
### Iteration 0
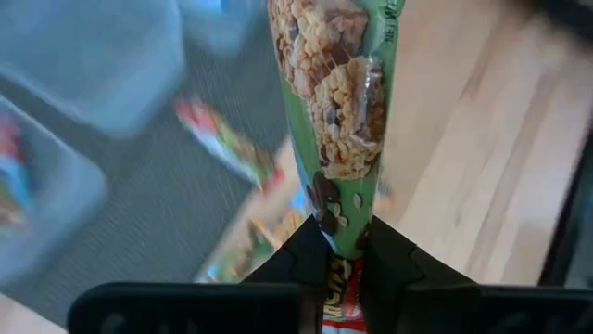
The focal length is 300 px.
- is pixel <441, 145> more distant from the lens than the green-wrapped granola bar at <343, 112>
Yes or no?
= Yes

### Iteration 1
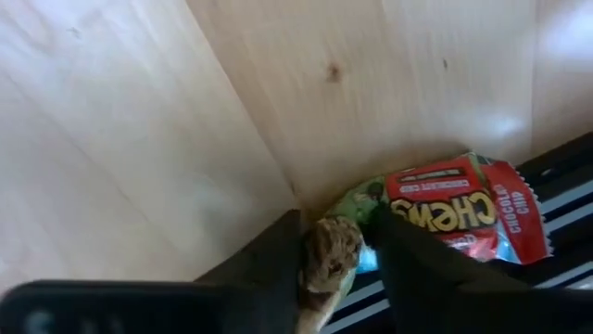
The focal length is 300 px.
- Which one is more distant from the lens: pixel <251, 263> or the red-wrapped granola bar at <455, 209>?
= red-wrapped granola bar at <455, 209>
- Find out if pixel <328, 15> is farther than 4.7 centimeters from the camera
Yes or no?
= Yes
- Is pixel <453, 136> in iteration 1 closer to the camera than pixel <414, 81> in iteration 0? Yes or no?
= Yes
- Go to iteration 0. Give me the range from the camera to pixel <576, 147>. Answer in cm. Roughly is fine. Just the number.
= 44
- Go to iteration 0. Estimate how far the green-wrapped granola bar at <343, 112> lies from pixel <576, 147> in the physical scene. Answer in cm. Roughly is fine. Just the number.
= 54
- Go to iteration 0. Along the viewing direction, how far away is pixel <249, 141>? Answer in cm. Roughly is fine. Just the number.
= 35
